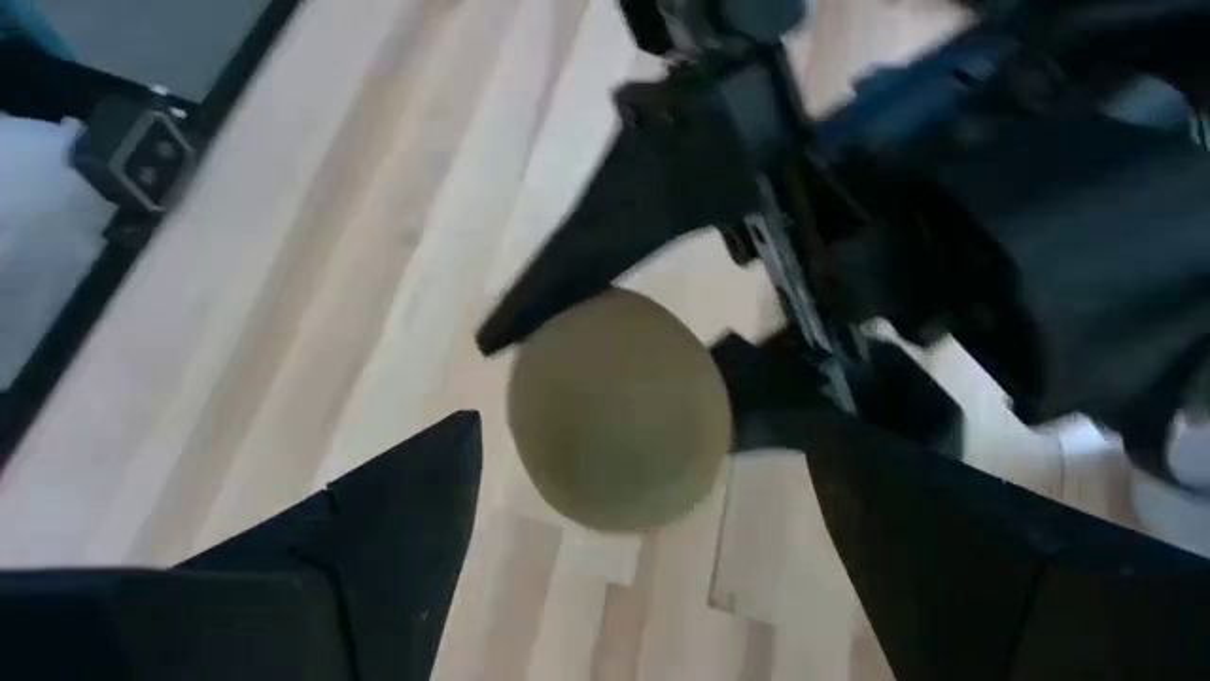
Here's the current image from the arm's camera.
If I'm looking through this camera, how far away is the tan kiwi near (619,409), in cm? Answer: Maybe 12.7 cm.
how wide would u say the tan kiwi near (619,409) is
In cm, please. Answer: Approximately 4.6 cm.
